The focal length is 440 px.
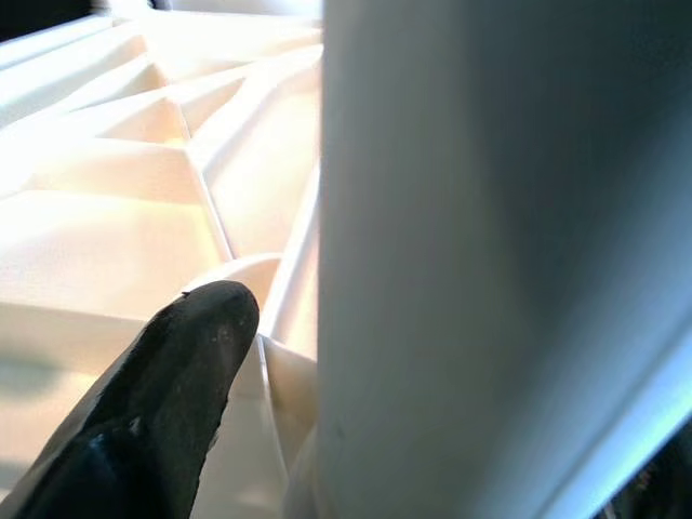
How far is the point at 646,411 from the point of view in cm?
10.5

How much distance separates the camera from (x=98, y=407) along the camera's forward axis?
74 millimetres

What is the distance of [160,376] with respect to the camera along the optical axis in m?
0.063

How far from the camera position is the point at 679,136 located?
9.2 cm

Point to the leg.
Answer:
(488,261)

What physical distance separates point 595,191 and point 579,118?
20 millimetres

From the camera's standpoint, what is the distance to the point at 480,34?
8.2cm

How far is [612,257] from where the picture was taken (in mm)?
103

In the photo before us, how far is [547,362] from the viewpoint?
10.8cm

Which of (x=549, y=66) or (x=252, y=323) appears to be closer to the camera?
(x=549, y=66)

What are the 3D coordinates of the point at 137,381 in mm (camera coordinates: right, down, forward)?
(-31, 19, 64)

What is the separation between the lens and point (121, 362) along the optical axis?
3.34 inches

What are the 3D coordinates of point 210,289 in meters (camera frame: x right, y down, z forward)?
(-0.031, 0.008, 0.100)

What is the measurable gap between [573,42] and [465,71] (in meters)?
0.040

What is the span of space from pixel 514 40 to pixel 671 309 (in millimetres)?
73

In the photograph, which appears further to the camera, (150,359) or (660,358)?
(660,358)

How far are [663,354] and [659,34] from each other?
7.8 cm
